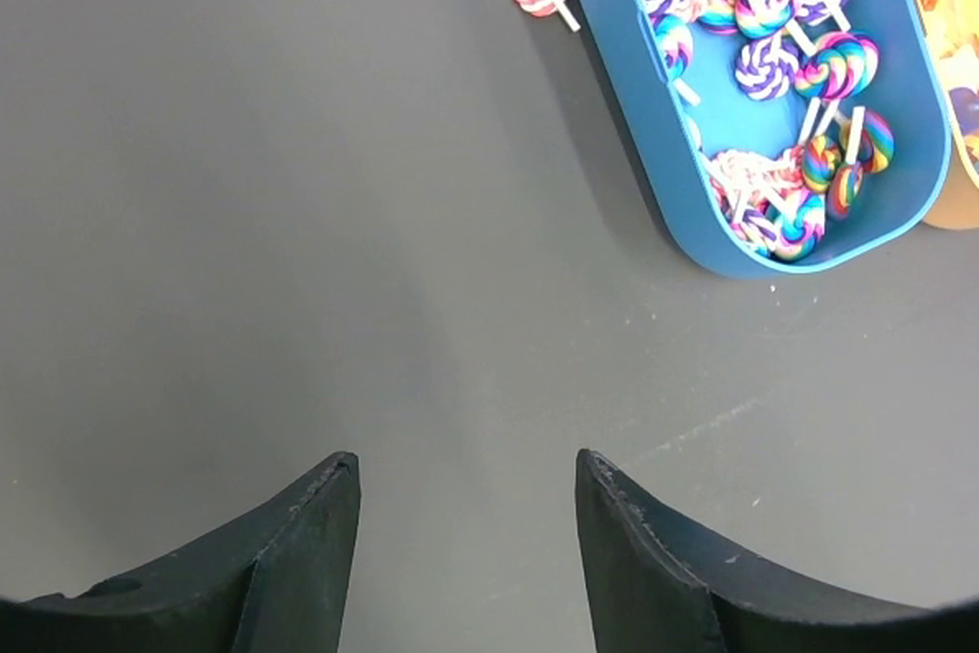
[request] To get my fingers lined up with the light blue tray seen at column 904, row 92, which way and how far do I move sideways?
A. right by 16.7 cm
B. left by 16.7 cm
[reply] A.
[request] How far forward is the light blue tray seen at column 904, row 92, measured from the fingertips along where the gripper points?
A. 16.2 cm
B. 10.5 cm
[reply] A.
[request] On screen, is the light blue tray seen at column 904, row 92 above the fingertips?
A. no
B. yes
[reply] B.
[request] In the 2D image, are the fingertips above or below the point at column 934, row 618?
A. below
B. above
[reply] B.
